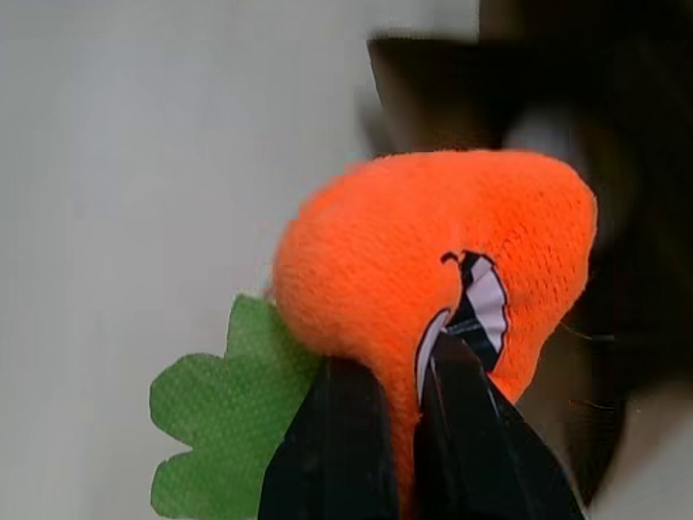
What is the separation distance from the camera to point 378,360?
3.12 inches

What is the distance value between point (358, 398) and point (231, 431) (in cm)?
3.5

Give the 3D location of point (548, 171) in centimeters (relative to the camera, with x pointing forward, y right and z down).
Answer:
(10.8, 3.9, -1.7)

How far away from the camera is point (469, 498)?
2.37 inches

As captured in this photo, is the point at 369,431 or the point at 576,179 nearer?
the point at 369,431

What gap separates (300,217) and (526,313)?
0.049 meters

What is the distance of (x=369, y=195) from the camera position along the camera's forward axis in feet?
0.298

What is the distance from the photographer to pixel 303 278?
83 mm

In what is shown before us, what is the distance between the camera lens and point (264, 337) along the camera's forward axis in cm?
9.8

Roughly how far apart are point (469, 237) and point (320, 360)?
3.5 centimetres

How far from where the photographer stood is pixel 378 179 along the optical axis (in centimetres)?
9.5

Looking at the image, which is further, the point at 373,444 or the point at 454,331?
the point at 454,331

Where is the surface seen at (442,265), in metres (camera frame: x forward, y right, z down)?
(0.090, 0.016, 0.001)

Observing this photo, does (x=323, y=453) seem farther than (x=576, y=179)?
No

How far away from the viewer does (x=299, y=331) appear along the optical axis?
85 millimetres

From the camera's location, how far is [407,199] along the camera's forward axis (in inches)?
3.65

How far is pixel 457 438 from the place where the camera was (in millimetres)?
67

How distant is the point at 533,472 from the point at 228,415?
0.179 ft

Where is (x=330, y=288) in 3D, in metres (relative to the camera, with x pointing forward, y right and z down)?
(0.081, -0.002, 0.004)

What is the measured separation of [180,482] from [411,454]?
50 mm

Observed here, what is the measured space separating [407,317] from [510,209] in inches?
1.36
